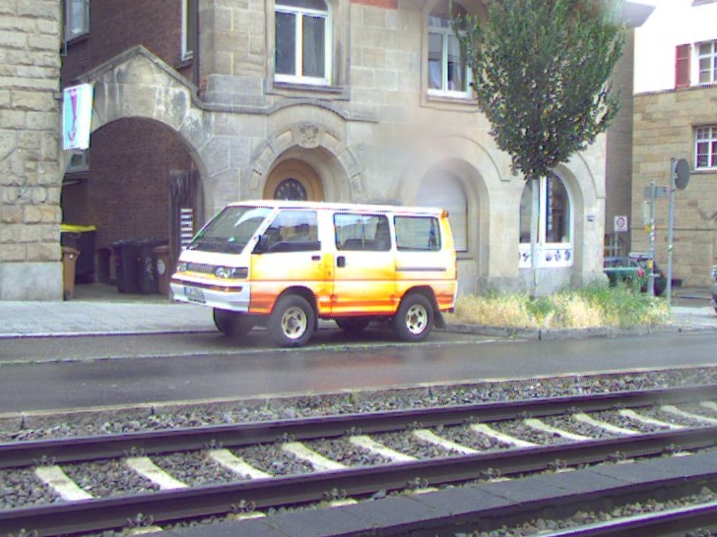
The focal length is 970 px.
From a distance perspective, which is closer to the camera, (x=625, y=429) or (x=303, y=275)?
(x=625, y=429)

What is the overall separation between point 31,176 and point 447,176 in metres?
9.77

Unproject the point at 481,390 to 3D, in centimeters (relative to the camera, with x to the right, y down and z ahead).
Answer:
(116, 115, 968)

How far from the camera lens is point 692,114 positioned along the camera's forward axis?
4073 cm

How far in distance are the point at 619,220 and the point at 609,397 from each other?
32160 millimetres

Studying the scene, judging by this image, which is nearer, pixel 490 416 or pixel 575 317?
pixel 490 416

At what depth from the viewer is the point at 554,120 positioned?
17158mm

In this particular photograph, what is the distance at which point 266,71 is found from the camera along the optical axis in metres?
18.3

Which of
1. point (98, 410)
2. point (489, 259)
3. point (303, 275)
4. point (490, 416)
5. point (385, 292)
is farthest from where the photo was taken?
point (489, 259)

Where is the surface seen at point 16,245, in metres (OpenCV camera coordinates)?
(-5.65, -0.37, 15.40)

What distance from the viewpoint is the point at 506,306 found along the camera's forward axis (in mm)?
16402

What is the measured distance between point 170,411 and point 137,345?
4.42 meters

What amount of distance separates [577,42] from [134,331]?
28.2 feet

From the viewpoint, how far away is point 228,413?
26.1ft

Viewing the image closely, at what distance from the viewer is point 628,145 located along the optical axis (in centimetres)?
4315

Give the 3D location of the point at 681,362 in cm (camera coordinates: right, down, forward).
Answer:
(369, 105, 1189)

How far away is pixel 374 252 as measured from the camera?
1411 cm

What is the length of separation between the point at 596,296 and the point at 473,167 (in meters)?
5.09

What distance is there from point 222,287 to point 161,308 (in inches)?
127

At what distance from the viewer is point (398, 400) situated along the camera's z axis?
8725 mm

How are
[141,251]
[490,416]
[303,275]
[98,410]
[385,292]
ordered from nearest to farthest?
[98,410], [490,416], [303,275], [385,292], [141,251]

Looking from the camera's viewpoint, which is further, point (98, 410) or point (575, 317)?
point (575, 317)

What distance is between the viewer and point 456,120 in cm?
2135
